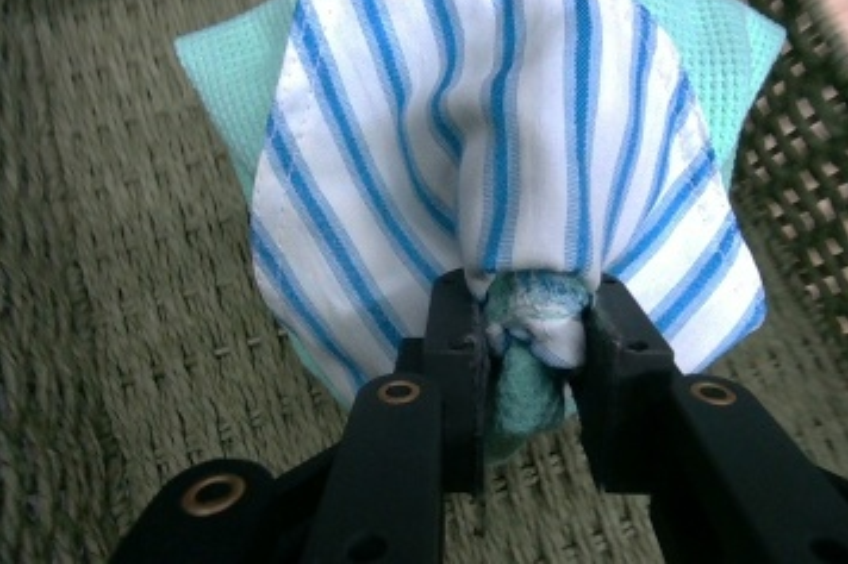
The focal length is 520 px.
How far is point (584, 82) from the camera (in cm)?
8.6
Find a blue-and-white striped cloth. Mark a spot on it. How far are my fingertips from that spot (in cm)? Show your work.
Where the fingertips would meet: at (522, 313), depth: about 11.4 cm
Blue-and-white striped cloth: at (487, 146), depth: about 8.8 cm
Forward = object depth - fingertip depth = 8.8 - 11.4 = -2.6 cm
Right of the fingertips: about -0.8 cm
Down from the fingertips: about -3.0 cm
Total distance = sqrt(forward^2 + right^2 + down^2) = sqrt((-2.6)^2 + (-0.8)^2 + (-3.0)^2) = 4.0 cm
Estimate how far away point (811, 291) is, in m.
0.200
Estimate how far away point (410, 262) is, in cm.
10.7
